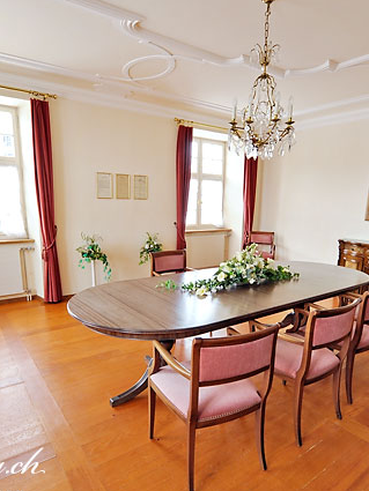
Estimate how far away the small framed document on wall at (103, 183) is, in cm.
465.2
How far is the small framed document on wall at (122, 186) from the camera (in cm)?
480.9
